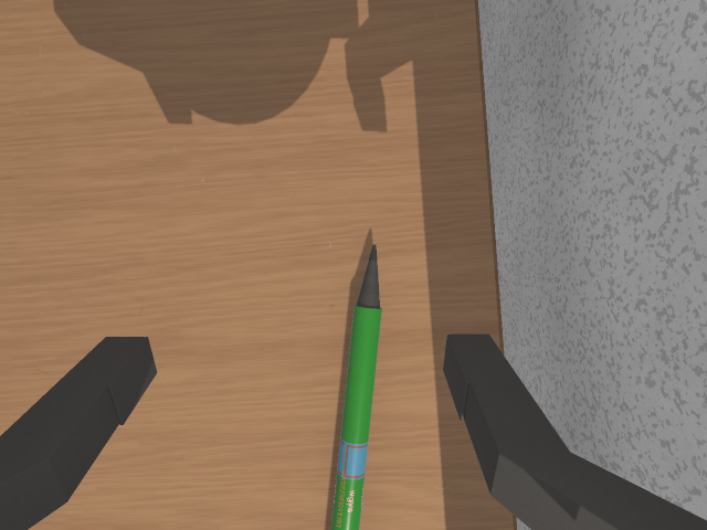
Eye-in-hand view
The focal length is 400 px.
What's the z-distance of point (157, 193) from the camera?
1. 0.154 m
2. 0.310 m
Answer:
1
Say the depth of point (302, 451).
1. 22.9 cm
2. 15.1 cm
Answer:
2
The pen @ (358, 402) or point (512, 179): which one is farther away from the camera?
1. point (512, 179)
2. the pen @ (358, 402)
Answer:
1
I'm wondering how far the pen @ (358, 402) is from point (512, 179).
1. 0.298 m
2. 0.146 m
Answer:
2
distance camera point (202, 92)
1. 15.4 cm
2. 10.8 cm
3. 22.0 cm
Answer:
1
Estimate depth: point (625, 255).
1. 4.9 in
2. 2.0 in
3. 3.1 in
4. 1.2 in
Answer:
1
